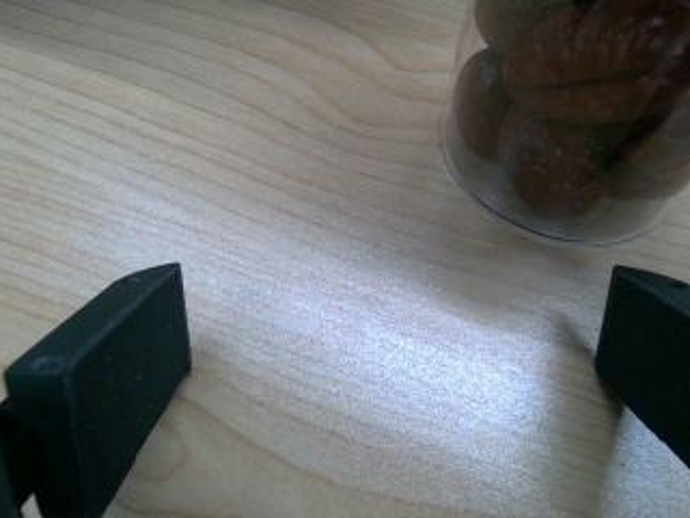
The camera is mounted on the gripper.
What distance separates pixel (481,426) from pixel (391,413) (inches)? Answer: Straight line: 0.9 inches.
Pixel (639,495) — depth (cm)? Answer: 11.2 centimetres from the camera.
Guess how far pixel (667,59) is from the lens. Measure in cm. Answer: 8.7 centimetres or so.
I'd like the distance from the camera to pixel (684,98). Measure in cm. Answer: Pixel (684,98) sits about 9.4 centimetres away.
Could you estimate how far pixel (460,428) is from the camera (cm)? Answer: Roughly 12.0 centimetres from the viewpoint.
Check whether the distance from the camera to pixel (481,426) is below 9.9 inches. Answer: yes
